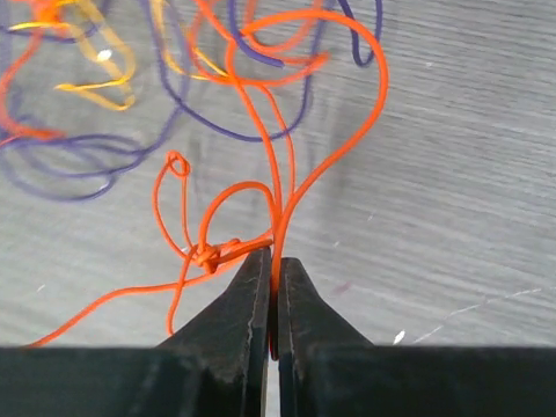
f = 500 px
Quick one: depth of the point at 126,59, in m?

0.224 meters

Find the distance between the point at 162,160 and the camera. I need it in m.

0.235 meters

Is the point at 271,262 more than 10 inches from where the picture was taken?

no

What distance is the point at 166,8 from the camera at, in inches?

8.4 inches

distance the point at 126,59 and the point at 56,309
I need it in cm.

14.7 centimeters

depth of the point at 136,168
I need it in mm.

240 millimeters

